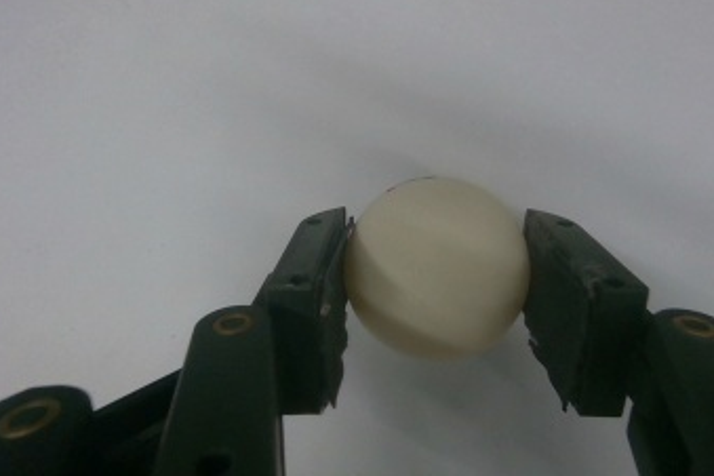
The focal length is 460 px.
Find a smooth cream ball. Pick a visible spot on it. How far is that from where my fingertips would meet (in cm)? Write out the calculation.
Where the fingertips would meet: at (425, 249), depth ≈ 11.2 cm
Smooth cream ball: at (437, 260), depth ≈ 8.8 cm
Forward = object depth - fingertip depth = 8.8 - 11.2 = -2.4 cm
Right of the fingertips ≈ 0.0 cm
Down from the fingertips ≈ 0.1 cm
Straight-line distance = √(forward² + right² + down²) = √((-2.4)² + 0.0² + 0.1²) = 2.4 cm
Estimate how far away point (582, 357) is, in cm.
7.3
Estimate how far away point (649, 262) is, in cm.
14.4
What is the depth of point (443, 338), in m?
0.088
